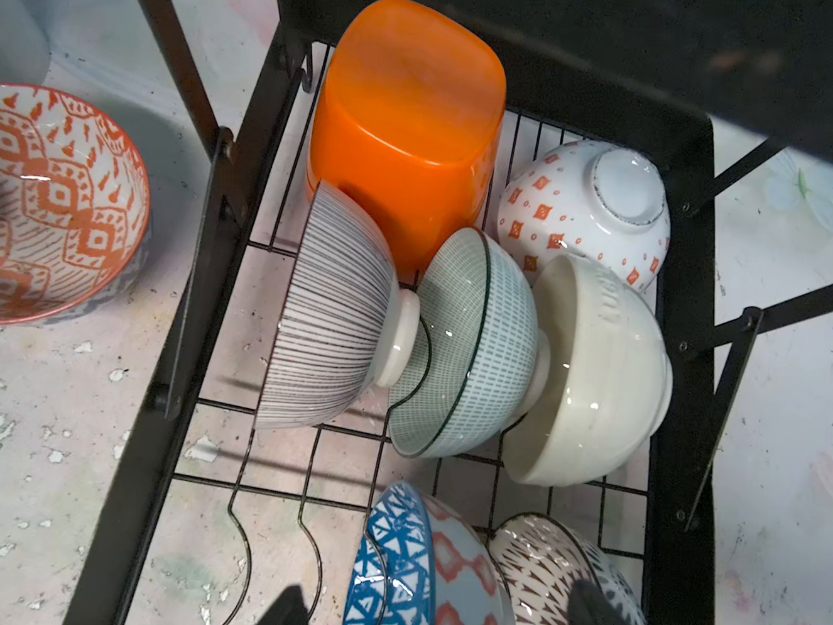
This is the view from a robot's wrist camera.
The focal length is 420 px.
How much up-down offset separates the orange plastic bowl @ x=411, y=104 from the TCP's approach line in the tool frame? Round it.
In the eye-in-hand camera, the up/down gap between the gripper's aim and the orange plastic bowl @ x=411, y=104 is 10 centimeters up.
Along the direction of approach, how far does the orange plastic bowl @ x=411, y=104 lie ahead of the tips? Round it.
In the gripper's forward direction, the gap from the tips to the orange plastic bowl @ x=411, y=104 measures 17 centimeters.
